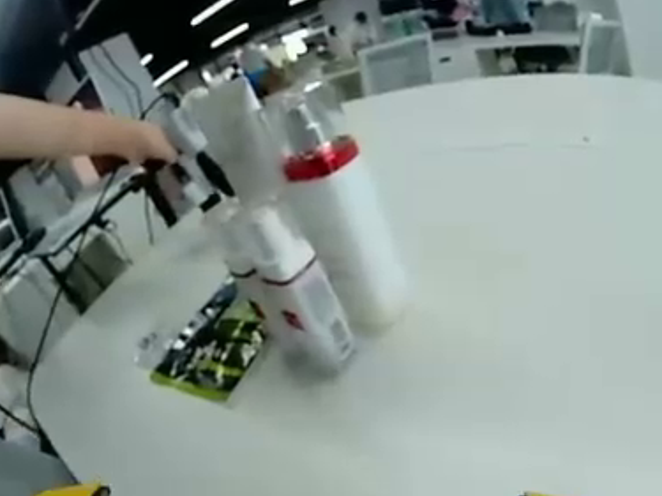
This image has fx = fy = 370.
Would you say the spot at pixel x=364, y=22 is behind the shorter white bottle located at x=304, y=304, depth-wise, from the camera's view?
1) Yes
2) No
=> 1) Yes
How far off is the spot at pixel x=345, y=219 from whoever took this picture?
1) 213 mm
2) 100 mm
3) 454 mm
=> 1) 213 mm
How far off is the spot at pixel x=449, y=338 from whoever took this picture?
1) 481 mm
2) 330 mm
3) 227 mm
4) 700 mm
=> 3) 227 mm
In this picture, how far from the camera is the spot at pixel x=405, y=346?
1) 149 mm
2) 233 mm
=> 2) 233 mm
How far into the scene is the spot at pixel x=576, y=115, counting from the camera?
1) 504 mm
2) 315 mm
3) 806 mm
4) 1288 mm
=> 1) 504 mm
